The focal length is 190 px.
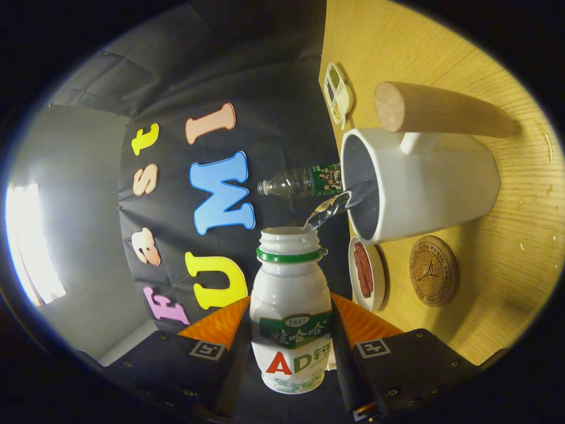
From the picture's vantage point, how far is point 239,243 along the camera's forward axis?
80.3cm

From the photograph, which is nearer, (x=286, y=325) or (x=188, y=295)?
(x=286, y=325)

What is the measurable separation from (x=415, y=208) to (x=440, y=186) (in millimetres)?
19

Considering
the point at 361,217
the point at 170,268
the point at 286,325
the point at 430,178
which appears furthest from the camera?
the point at 170,268

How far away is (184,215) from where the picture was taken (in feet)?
2.87

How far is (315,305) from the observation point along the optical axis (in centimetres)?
9.9

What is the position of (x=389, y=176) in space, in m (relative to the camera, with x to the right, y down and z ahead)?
(0.045, -0.018, 0.071)

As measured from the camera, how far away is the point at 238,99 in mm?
822

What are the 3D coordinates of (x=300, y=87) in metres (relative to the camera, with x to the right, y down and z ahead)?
(0.076, -0.710, 0.763)

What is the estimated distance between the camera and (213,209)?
32.96 inches

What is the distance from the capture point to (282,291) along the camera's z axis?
100mm

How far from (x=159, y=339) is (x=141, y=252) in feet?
4.08

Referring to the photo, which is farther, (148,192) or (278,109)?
(148,192)

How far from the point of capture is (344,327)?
8.4 centimetres

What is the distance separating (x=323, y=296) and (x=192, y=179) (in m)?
0.93

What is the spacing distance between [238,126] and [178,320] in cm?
129.7

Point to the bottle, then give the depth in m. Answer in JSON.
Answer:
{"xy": [291, 305], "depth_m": 0.096}

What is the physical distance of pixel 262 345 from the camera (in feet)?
0.32
